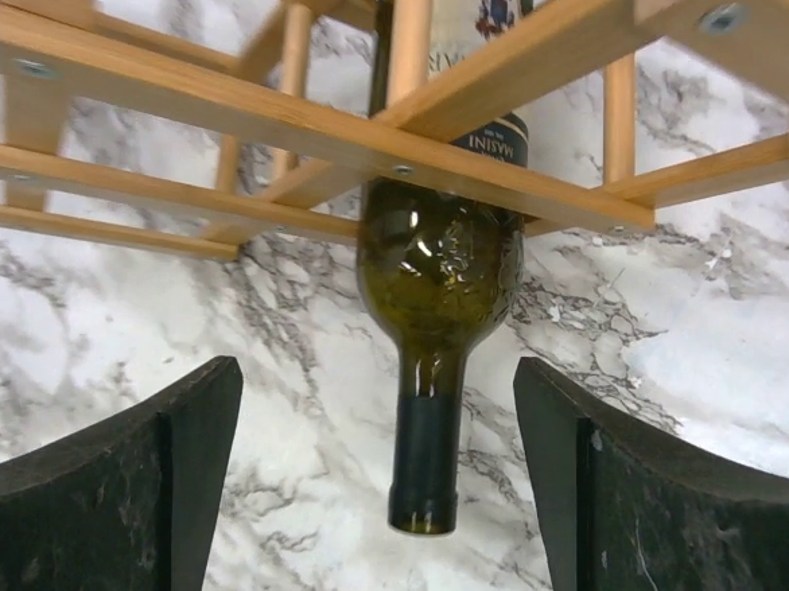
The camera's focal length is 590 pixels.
How far must the end effector move forward until its tips are level with the bottle? Round it. -> about 9 cm
Check whether the wooden wine rack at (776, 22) sits less than 20 cm away from the jaw tips. Reply YES or NO. -> YES
